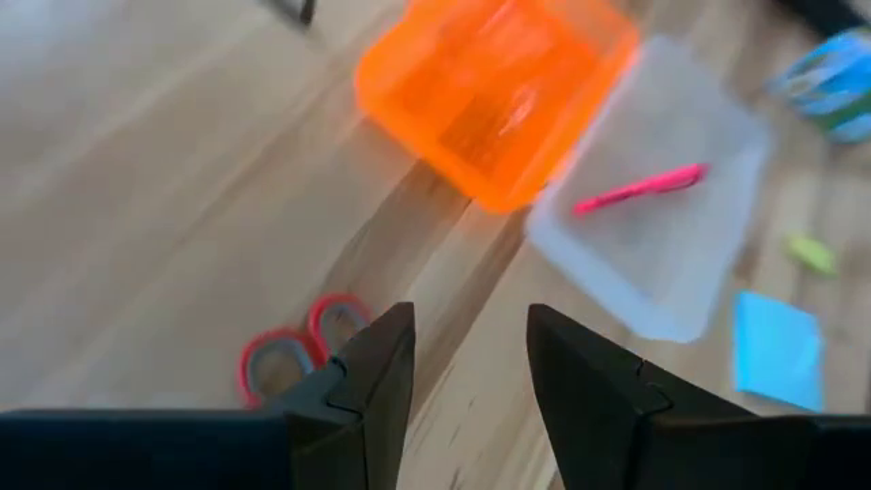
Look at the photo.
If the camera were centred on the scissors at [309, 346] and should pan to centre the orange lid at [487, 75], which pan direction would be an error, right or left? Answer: left
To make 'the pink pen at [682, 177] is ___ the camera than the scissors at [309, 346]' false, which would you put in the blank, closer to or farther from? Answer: closer to
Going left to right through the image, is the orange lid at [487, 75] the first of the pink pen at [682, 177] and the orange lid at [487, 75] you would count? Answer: yes
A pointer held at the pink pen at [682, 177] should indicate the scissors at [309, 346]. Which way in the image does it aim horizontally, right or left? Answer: left
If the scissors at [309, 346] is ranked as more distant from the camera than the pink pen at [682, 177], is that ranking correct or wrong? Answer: wrong
